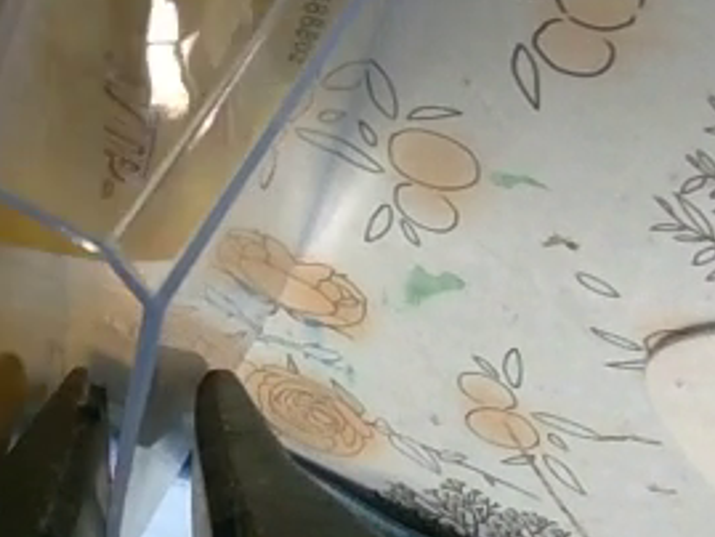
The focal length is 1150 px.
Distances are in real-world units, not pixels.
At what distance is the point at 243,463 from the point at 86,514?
0.015 metres

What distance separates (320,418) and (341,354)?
2.6cm

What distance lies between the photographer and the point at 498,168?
155mm

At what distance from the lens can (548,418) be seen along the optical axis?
0.193 m

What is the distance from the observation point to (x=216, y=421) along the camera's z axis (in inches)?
4.72

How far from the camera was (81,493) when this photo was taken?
0.326 ft

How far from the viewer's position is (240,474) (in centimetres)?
10.4

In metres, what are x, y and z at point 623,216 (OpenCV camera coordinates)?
(0.033, -0.007, 0.153)

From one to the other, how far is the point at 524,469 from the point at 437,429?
0.64 inches

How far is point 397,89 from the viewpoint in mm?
151

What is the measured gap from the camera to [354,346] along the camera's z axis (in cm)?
20.1

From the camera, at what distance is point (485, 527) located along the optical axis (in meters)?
0.230

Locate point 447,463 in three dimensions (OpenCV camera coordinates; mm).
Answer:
(16, 36, 218)

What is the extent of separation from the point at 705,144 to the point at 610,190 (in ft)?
0.048

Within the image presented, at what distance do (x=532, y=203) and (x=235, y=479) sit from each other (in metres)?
0.070

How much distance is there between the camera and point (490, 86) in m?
0.144

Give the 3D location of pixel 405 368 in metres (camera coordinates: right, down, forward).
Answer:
(0.007, 0.017, 0.200)
